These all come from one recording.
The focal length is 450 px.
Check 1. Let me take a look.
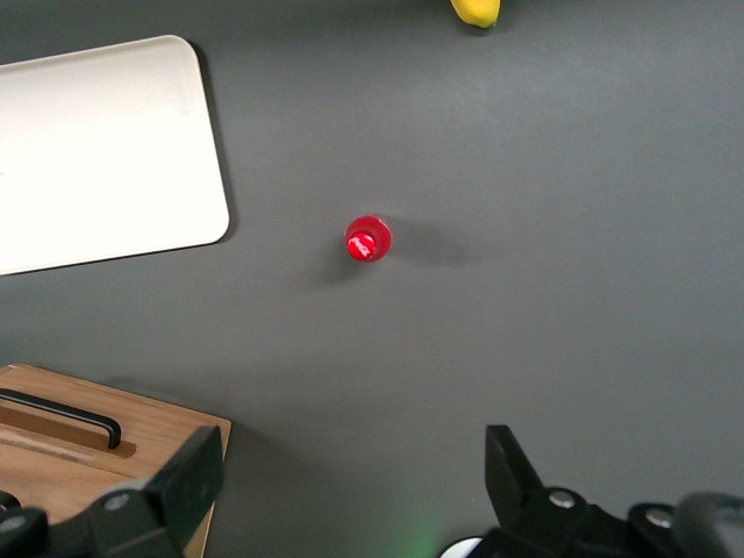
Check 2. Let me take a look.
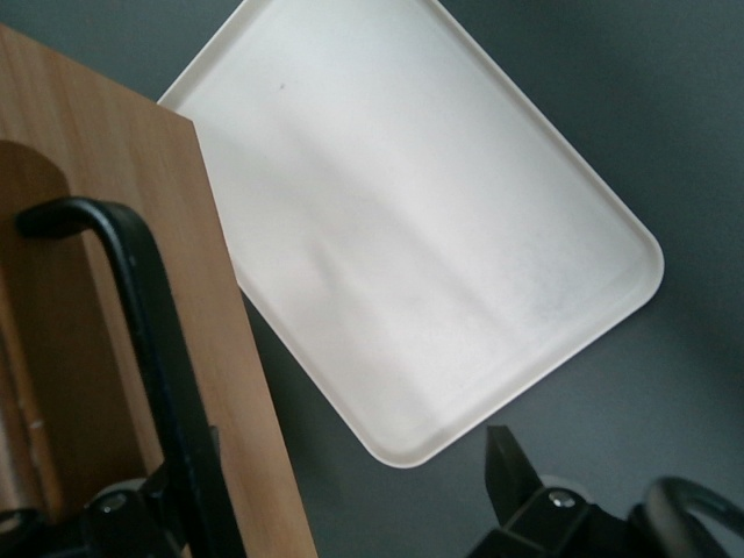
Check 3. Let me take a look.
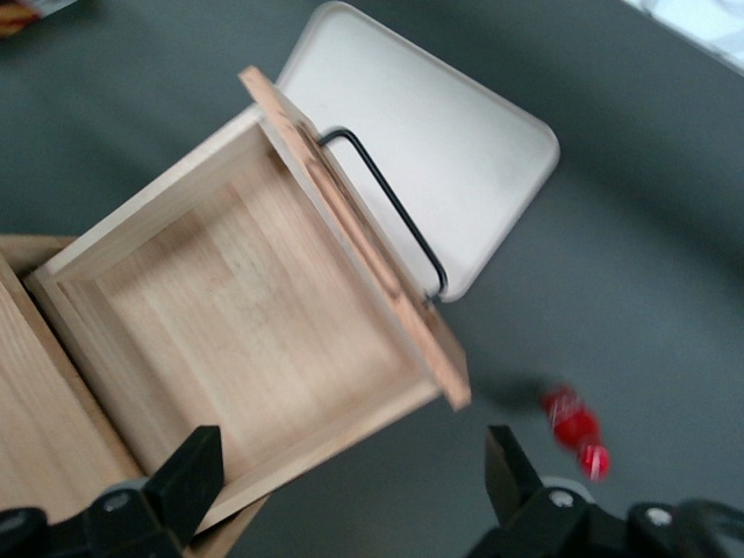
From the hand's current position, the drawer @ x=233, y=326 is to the left.
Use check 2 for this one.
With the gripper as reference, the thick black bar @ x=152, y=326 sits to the left.
